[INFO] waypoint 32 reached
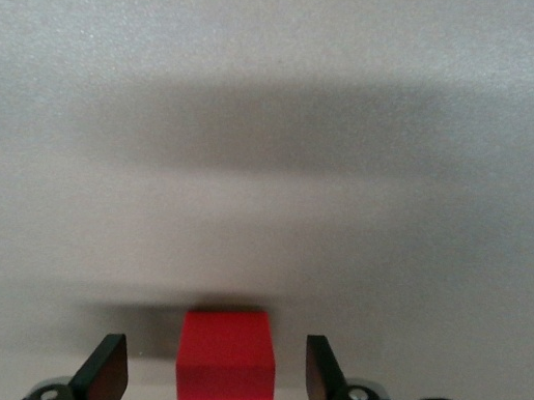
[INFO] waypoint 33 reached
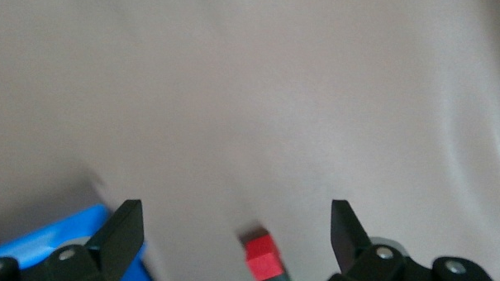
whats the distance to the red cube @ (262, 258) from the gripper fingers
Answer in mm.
256 millimeters
